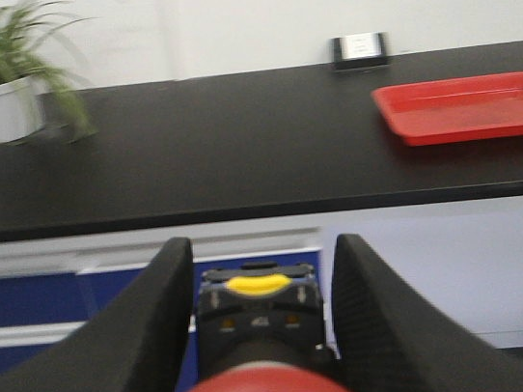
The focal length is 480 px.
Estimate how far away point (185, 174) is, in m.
0.825
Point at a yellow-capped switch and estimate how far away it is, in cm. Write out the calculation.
Pixel: (243, 285)
Opposite edges: (228, 287), (289, 283)
Span in the image = √((289 - 228)² + (287 - 283)²) = 61 px
Physical span ≈ 1.5 cm
Distance = focal length · physical span / span in the image = 480 · 1.5 / 61 = 11.8 cm
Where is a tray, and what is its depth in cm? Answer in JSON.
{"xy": [515, 102], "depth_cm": 93.3}
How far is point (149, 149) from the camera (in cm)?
94.3
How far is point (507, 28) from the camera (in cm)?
131.5
